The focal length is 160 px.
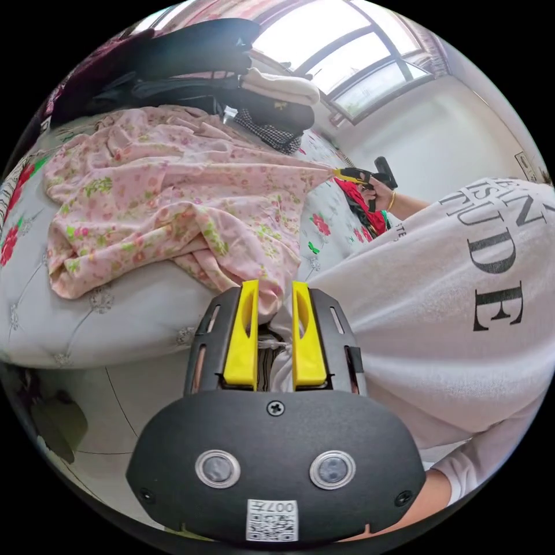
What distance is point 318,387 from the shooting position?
61 mm

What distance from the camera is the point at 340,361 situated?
0.068 metres

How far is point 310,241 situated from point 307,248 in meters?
0.034

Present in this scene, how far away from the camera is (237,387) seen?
60 mm

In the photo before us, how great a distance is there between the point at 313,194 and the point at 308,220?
19.1 centimetres

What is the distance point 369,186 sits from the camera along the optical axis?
1.238 ft

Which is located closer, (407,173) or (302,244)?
(302,244)

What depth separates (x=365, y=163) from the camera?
164.9 centimetres

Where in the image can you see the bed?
(87, 324)

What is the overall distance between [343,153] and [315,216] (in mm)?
2217

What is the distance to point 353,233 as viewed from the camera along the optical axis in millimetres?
693

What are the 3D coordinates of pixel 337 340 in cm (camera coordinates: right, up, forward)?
(3.0, -2.9, 7.7)

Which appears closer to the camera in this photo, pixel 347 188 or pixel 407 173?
pixel 347 188

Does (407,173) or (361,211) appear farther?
(407,173)

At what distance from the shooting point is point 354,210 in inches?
33.70

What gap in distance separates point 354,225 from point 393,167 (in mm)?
1671

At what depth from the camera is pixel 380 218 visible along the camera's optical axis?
95.2 cm

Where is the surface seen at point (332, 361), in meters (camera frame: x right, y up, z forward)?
(0.024, -0.036, 0.067)
